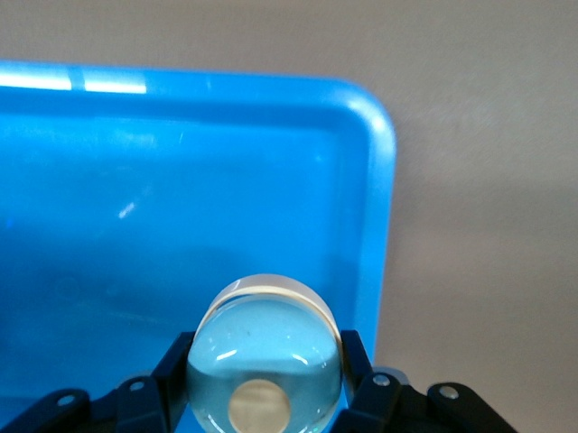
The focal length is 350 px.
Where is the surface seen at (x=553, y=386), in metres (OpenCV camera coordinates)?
(0.180, 0.116, 0.238)

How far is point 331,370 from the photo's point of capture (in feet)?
0.406

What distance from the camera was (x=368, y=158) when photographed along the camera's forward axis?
180 millimetres

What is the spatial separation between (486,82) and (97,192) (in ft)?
0.790

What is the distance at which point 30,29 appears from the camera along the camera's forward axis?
198 millimetres

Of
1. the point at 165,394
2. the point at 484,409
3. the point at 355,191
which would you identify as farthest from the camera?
the point at 355,191

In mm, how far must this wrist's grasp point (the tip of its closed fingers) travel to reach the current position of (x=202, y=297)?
77

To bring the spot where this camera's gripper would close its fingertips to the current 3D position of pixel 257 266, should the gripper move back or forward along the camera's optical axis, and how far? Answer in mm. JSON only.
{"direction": "forward", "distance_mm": 57}

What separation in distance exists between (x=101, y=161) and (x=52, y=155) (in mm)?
30

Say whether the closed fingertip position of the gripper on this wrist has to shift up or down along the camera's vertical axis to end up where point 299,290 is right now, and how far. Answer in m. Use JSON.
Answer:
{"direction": "up", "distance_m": 0.031}

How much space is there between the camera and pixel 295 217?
214 mm

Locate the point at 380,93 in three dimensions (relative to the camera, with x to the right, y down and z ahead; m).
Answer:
(0.052, -0.073, 0.203)

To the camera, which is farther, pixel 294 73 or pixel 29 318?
pixel 29 318

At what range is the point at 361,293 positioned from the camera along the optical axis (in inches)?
7.61

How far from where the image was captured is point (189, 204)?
21.4 centimetres

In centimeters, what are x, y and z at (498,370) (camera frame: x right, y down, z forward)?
(14.2, 10.4, 23.6)

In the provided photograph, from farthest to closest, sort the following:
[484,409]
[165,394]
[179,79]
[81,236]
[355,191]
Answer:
[81,236] → [355,191] → [179,79] → [165,394] → [484,409]

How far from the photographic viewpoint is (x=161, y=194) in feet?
0.699

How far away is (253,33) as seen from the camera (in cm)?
19.7

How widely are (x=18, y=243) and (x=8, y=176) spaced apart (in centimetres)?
4.2

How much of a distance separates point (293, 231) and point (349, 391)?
0.106 meters

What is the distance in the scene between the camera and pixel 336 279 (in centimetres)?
21.9

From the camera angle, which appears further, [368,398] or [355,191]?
[355,191]

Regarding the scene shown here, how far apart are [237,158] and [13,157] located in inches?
5.34

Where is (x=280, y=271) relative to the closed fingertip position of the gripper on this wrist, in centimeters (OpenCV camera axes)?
(0.4, -2.6, 5.7)

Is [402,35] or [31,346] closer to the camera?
[402,35]

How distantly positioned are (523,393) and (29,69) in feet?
1.169
